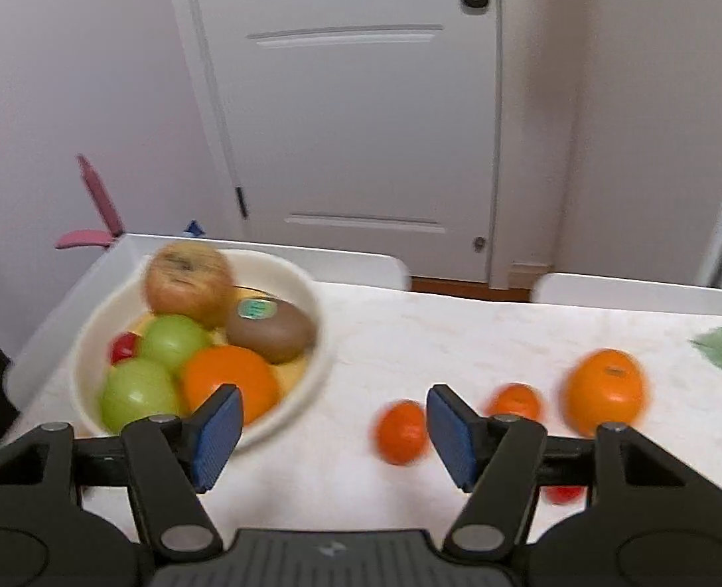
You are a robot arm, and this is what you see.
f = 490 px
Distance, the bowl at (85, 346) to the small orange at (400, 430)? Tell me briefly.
My estimate is 24.7 centimeters.
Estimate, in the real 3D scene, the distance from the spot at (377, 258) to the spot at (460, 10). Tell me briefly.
Straight line: 87.2 centimeters.
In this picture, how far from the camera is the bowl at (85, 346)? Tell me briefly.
The bowl at (85, 346) sits about 34.1 centimeters away.
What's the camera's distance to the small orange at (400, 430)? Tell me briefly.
Approximately 27.9 centimeters.
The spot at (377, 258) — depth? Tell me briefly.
About 39.0 centimeters.
